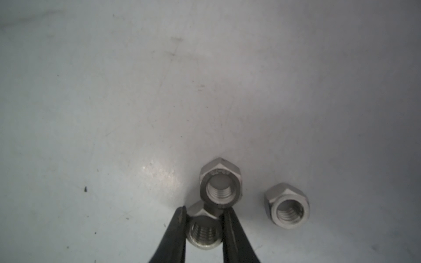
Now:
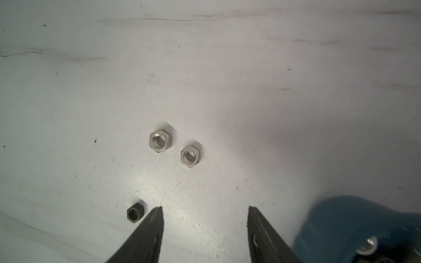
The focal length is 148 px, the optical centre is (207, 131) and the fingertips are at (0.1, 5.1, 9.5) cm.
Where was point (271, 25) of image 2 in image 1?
out of view
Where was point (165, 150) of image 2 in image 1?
[235, 201]
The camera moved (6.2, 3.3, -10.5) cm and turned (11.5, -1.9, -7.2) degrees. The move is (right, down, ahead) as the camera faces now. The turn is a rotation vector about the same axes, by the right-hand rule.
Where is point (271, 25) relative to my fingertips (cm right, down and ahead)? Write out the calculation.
In image 1: out of view, so can't triangulate
Depth ≈ 16.8 cm
Right of the camera ≈ 7.4 cm
Down from the camera ≈ -11.3 cm
From the fingertips = (right, down, depth) − fingertips = (7.4, -11.3, 16.8) − (0.1, 5.1, 9.5) = (7.3, -16.4, 7.3) cm
Is that point where the fingertips would close? no
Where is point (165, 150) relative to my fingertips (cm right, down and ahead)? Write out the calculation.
In image 1: (235, 201)
Lens distortion: small
Corrected for the turn = (235, 201) rotated by (-11.5, 1.9, 7.2) degrees = (232, 246)
Shift in y = 246 − 150 = 96 px
Pixels from centre = 246 − 131 = 115 px
Depth = (focal length × move down − pixels from centre × move ahead) ÷ shift = (148 × 3.3 − 115 × (-10.5)) ÷ 96 = (488.4 − (-1207.5)) ÷ 96 = 1695.9 ÷ 96 = 17.7 cm
Right of the camera ≈ -4.9 cm
Down from the camera ≈ 2.1 cm
From the fingertips = (right, down, depth) − fingertips = (-4.9, 2.1, 17.7) − (0.1, 5.1, 9.5) = (-5.0, -3.0, 8.2) cm
Is that point where the fingertips would close? no
